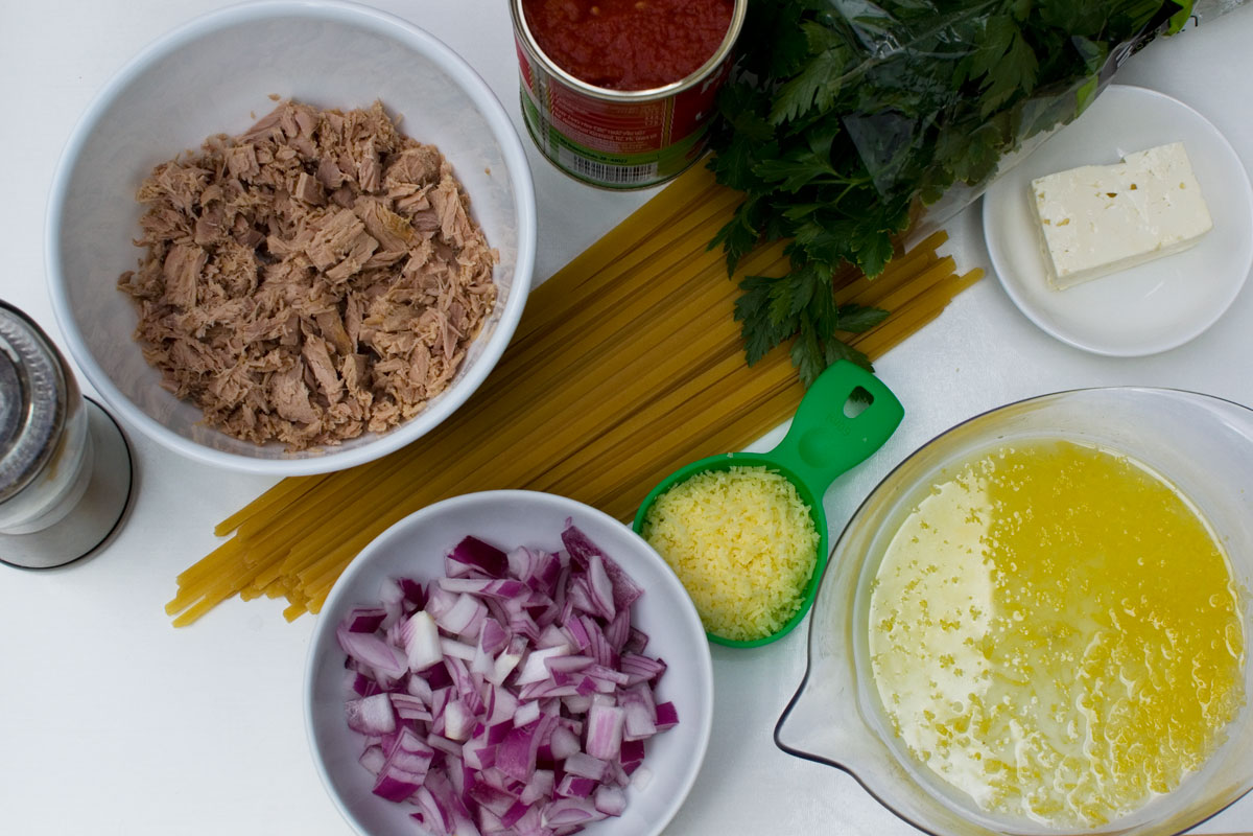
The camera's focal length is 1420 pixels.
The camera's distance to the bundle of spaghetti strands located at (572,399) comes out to 16.9 inches.
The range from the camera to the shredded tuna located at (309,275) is 15.7 inches.
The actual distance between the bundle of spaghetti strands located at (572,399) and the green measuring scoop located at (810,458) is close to 2.9 inches.
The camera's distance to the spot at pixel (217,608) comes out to 17.1 inches.
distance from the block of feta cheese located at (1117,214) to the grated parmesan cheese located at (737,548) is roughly 6.1 inches
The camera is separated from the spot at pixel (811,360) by 16.7 inches.
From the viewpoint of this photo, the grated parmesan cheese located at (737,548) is 16.5 inches away.
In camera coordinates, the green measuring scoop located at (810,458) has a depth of 16.9 inches.
